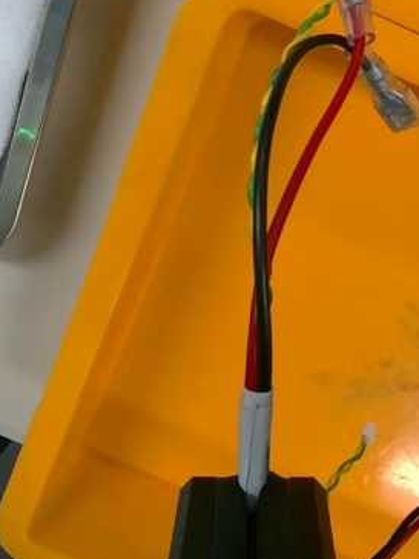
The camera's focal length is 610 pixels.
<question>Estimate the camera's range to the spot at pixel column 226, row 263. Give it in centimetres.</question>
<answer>approximately 30.7 cm</answer>
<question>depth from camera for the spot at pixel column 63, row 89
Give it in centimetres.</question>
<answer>approximately 28.5 cm</answer>
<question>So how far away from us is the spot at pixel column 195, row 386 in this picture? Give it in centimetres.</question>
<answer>approximately 34.3 cm</answer>
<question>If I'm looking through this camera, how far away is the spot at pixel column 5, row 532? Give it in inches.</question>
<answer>approximately 12.6 in</answer>
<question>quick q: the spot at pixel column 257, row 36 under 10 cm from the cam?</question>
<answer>nope</answer>
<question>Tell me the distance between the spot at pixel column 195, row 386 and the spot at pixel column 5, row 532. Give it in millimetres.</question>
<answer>approximately 115 mm</answer>
